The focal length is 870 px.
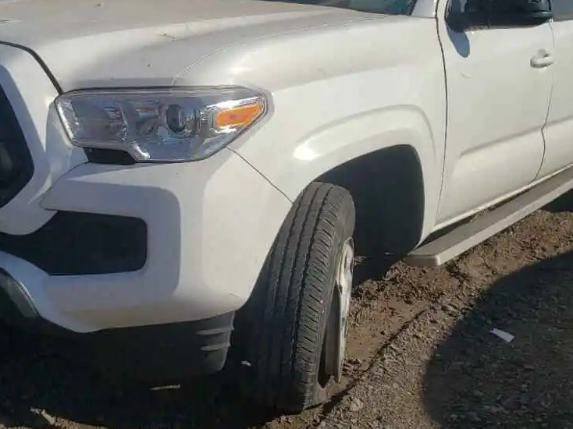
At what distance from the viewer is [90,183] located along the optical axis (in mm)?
2333

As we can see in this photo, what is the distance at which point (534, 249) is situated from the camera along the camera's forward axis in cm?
513

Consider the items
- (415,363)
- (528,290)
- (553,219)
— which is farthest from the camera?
(553,219)

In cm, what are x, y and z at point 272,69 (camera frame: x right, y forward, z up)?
(-4, 258, 43)

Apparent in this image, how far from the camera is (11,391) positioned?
10.00ft

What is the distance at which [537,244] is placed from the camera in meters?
5.21

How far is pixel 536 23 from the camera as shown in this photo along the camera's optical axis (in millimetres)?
3669

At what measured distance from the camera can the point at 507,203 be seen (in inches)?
175

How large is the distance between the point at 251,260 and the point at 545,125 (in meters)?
2.35

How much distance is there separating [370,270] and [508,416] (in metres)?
0.90

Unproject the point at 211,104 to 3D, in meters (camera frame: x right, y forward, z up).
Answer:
(-0.21, 2.39, 0.31)

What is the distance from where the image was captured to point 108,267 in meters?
2.39

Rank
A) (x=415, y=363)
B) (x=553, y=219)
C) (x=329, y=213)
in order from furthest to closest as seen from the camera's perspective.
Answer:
1. (x=553, y=219)
2. (x=415, y=363)
3. (x=329, y=213)

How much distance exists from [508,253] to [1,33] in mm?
3295

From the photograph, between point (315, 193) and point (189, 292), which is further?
point (315, 193)

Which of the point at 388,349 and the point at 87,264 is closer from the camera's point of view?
the point at 87,264

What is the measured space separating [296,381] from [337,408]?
1.22 feet

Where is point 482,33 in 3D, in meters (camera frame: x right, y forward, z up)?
(0.80, 3.63, 0.75)

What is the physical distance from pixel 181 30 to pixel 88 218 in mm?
759

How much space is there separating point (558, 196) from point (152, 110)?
11.2 feet

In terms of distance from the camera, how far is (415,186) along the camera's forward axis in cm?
329

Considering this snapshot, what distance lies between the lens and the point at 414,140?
3131 millimetres

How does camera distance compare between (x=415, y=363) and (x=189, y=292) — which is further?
(x=415, y=363)
